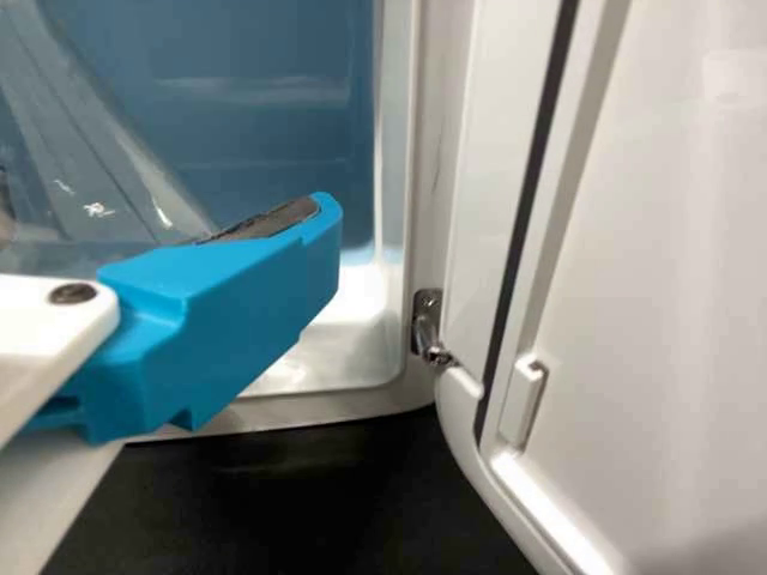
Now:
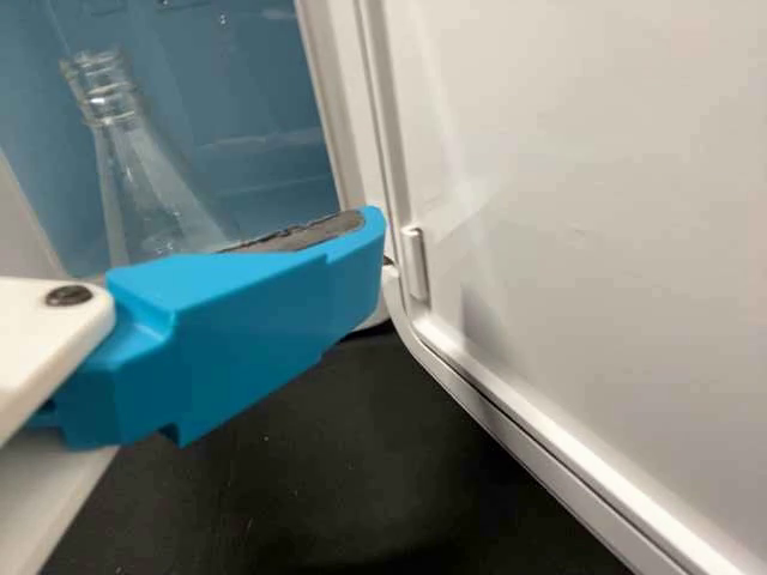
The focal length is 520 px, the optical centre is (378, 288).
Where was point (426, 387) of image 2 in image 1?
[485, 526]
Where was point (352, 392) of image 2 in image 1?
[388, 522]
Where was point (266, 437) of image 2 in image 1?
out of view
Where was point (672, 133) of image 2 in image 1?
out of view
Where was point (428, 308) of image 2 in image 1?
[521, 450]
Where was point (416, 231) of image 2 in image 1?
[540, 371]
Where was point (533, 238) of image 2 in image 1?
out of view
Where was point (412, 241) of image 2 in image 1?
[532, 384]
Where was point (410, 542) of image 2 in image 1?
out of view
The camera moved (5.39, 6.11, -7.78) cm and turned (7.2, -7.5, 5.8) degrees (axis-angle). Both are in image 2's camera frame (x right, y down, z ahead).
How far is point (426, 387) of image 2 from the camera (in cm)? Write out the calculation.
Match in image 1: (485, 526)
Lens distortion: small
Corrected for the turn = (485, 526) rotated by (-7.2, 7.5, -5.8) degrees = (599, 605)
Shift in y = 605 - 387 = 218 px
Pixels from centre = 605 - 288 = 317 px
Depth = (focal length · move down - pixels from centre · move ahead) / shift = (520 · 6.11 - 317 · (-7.78)) / 218 = (3177.2 - (-2466.26)) / 218 = 5643.46 / 218 = 25.9 cm
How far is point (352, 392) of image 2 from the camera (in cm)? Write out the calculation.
Match in image 1: (388, 522)
Lens distortion: small
Corrected for the turn = (388, 522) rotated by (-7.2, 7.5, -5.8) degrees = (489, 604)
Shift in y = 604 - 392 = 212 px
Pixels from centre = 604 - 288 = 316 px
Depth = (focal length · move down - pixels from centre · move ahead) / shift = (520 · 6.11 - 316 · (-7.78)) / 212 = (3177.2 - (-2458.48)) / 212 = 5635.68 / 212 = 26.6 cm
